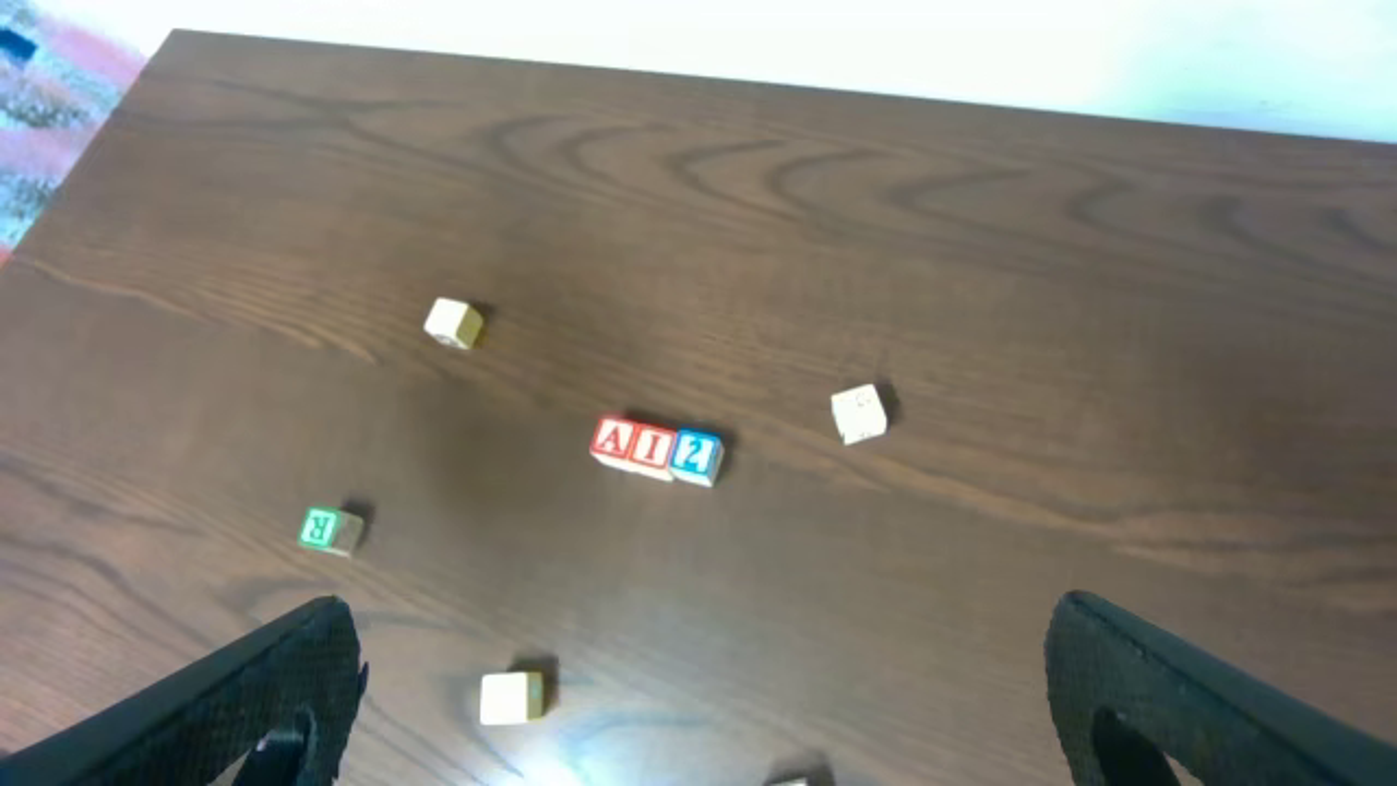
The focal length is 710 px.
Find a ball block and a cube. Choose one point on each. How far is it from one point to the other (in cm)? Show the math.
Ball block: pixel (332, 527), depth ≈ 53.5 cm
Cube: pixel (861, 418), depth ≈ 48.8 cm
Gap in the image plane ≈ 39.8 cm
Depth gap = 53.5 - 48.8 = 4.7 cm
Straight-line distance = sqrt(gap in the image plane^2 + depth gap^2) = sqrt(39.8^2 + 4.7^2) = 40.1 cm
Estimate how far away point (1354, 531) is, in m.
0.429
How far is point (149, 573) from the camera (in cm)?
59.0
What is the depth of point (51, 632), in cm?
58.9
